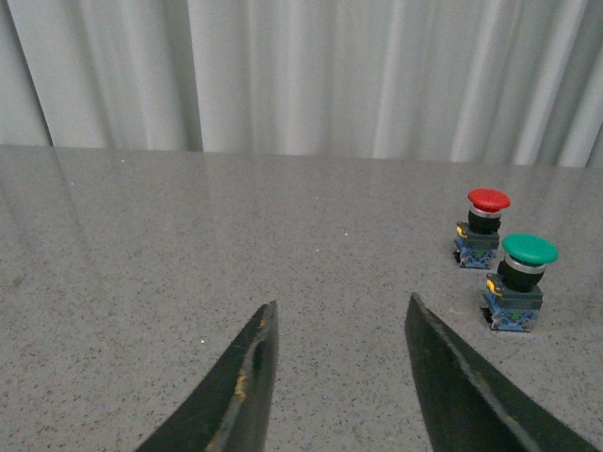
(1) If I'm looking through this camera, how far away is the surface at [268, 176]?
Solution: 60.5 cm.
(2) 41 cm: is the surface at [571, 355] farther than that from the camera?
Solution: No
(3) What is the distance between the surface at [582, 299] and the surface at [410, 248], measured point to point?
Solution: Just about 16.3 cm.
